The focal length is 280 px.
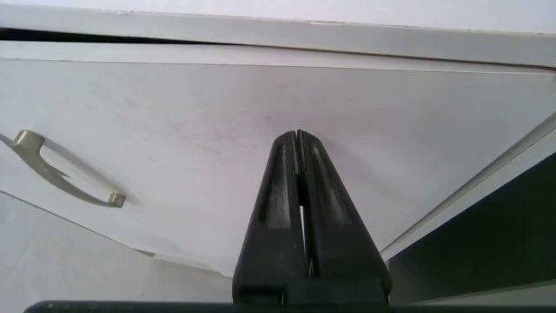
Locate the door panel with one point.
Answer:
(216,130)

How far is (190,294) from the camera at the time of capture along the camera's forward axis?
89.8 cm

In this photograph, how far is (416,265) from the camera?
28.17 inches

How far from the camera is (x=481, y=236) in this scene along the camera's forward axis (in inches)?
18.25

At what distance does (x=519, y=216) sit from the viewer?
1.261ft

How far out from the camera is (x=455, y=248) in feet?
1.767

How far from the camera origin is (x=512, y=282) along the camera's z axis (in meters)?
0.387

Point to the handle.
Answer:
(54, 175)

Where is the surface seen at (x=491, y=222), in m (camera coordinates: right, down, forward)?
(0.339, 0.106, 0.441)

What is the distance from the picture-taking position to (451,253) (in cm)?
55.2

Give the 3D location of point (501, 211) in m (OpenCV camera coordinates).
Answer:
(0.337, 0.085, 0.418)

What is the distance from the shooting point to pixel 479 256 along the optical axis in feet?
1.525
